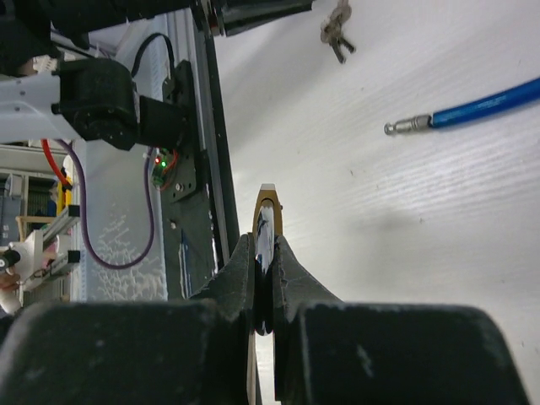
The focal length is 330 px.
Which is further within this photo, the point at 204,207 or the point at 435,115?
the point at 204,207

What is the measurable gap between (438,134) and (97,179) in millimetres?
689

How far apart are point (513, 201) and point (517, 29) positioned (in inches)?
4.09

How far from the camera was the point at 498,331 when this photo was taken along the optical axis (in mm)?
34

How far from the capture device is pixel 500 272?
0.629 ft

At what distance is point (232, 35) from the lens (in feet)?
0.97

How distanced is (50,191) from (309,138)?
4.01 m

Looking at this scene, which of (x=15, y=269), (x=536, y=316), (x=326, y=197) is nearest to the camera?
(x=536, y=316)

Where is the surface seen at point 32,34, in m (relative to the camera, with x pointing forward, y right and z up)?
(0.241, -0.175, 0.125)

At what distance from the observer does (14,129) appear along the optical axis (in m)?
0.35

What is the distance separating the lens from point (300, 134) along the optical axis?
1.022 ft

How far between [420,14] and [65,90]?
34.3cm

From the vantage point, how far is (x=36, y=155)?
10.486ft

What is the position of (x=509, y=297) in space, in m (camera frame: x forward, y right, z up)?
(0.188, 0.138, -0.054)

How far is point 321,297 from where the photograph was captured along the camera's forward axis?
0.259 feet

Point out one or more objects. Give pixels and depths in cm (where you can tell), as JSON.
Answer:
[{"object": "blue cable", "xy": [481, 105]}, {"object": "white desk", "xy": [422, 245], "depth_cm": 22.4}, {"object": "brass padlock", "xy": [267, 207]}]

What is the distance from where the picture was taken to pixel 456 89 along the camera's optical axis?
21.8 centimetres

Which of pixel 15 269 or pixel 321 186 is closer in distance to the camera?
pixel 321 186
